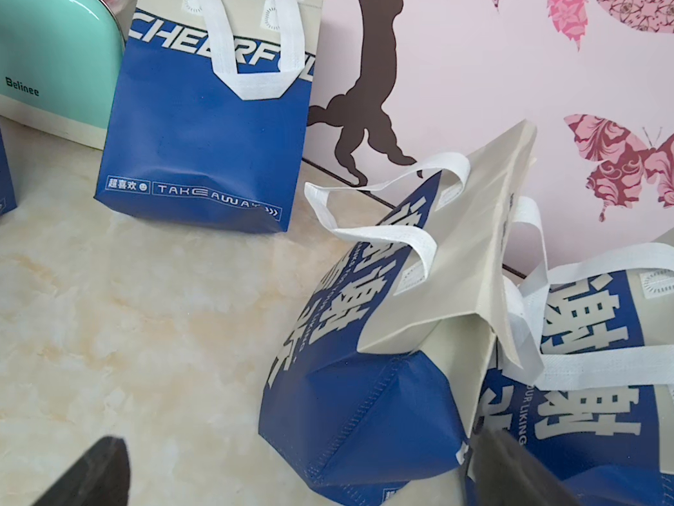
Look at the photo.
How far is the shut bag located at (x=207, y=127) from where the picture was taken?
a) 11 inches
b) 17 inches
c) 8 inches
b
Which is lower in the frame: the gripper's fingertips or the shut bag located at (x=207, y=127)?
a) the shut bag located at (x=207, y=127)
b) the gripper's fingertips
b
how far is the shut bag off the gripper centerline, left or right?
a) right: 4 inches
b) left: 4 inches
b
